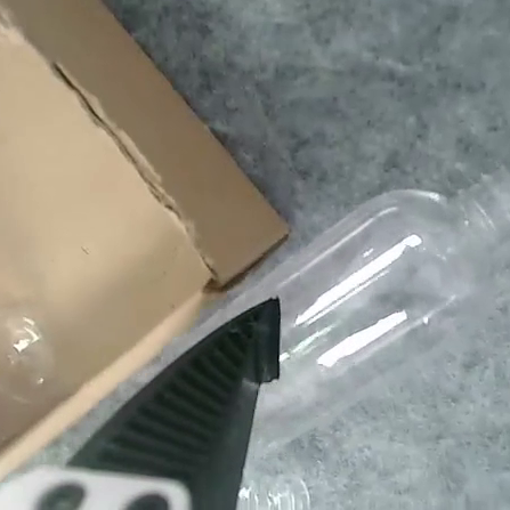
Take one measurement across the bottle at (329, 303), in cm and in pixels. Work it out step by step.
Real size ≈ 4.9 cm
Edges: (283, 264), (401, 363)
Size in pixels = √((401 - 283)² + (363 - 264)²) = 154 px
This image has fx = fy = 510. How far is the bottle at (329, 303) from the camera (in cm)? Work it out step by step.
Distance from the camera = focal length · real size / size in pixels = 510 · 4.9 / 154 = 16.2 cm
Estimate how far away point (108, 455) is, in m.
0.081
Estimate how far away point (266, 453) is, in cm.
18.6
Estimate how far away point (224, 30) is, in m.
0.151
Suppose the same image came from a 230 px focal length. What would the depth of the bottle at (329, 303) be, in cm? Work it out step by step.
Distance from the camera = focal length · real size / size in pixels = 230 · 4.9 / 154 = 7.3 cm
